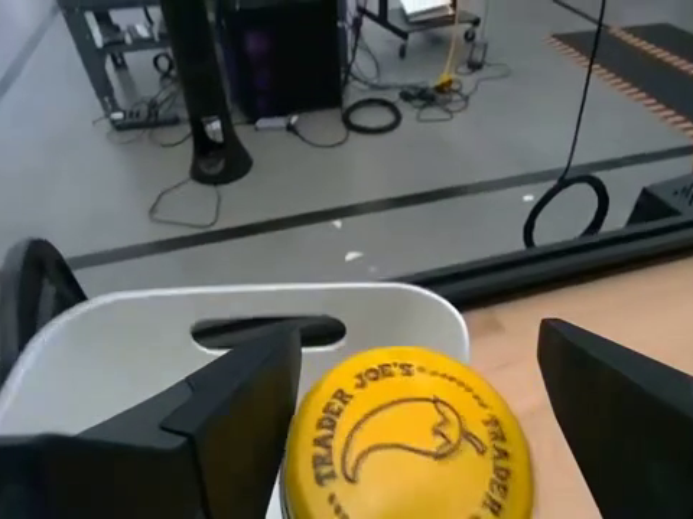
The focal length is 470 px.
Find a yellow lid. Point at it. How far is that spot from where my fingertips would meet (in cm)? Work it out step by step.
Where the fingertips would meet: pixel (415, 346), depth ≈ 11.0 cm
Yellow lid: pixel (407, 449), depth ≈ 8.0 cm
Ahead = object depth - fingertip depth = 8.0 - 11.0 = -3.0 cm
Right of the fingertips ≈ -0.4 cm
Down from the fingertips ≈ 1.3 cm
Distance = sqrt(ahead^2 + right^2 + down^2) = sqrt((-3.0)^2 + (-0.4)^2 + 1.3^2) = 3.3 cm
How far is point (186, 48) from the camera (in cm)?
155.2
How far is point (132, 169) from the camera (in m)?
1.89
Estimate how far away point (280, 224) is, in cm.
161.3
